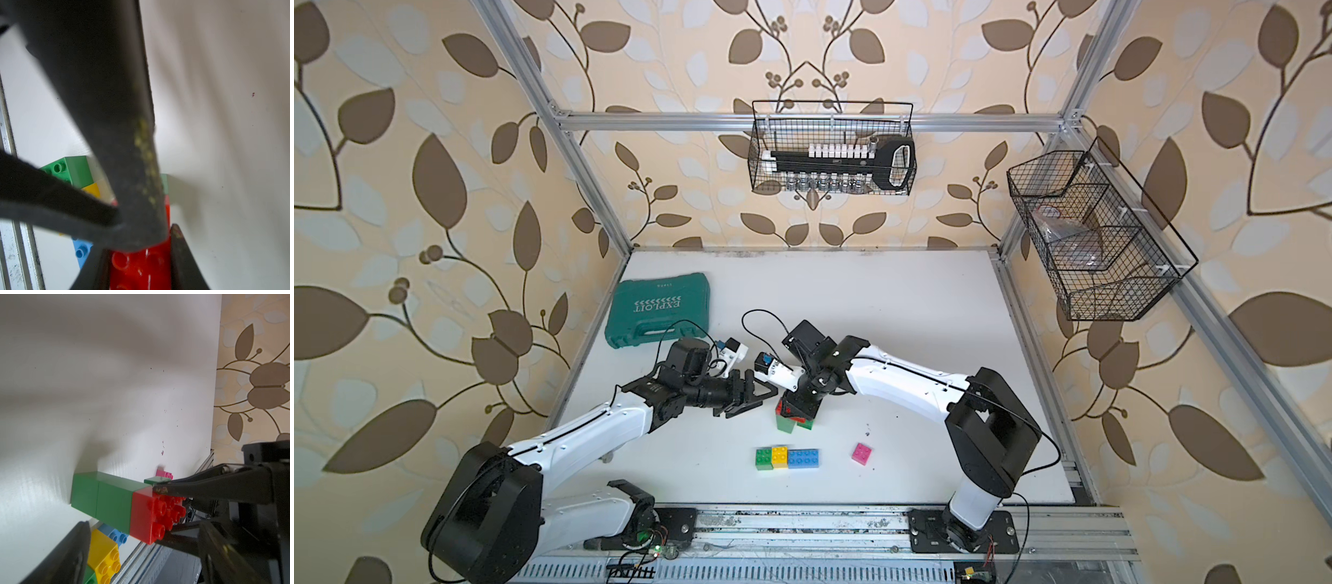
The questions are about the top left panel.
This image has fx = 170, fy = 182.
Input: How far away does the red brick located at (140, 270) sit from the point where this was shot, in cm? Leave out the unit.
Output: 7.9
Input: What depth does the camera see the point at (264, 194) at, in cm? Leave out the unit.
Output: 16.8
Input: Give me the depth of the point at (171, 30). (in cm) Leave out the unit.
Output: 18.1
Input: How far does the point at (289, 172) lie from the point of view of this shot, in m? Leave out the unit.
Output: 0.165
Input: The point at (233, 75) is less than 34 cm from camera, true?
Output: Yes.
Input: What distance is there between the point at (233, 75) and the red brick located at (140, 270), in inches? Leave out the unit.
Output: 6.8
